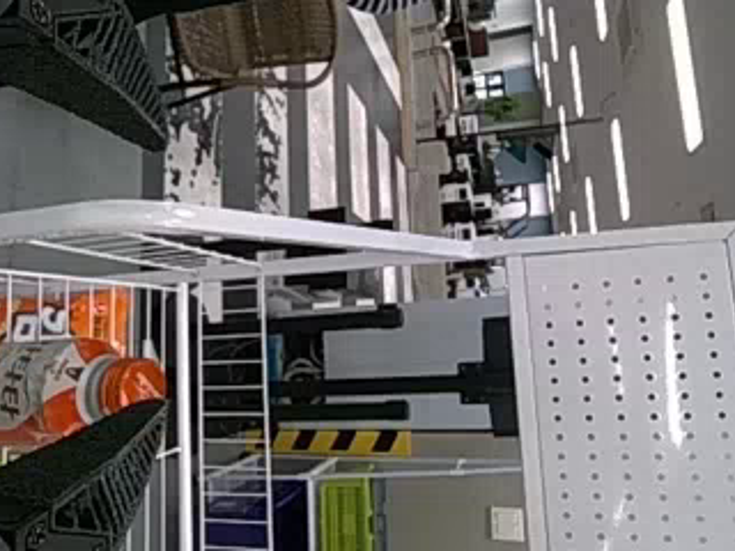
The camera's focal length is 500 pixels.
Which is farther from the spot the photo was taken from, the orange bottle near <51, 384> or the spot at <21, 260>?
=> the spot at <21, 260>
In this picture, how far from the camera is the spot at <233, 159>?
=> about 2.52 m
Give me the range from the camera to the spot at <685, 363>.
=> about 0.41 m
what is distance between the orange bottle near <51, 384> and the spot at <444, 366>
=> about 1.94 m
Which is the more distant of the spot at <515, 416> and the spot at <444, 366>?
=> the spot at <444, 366>
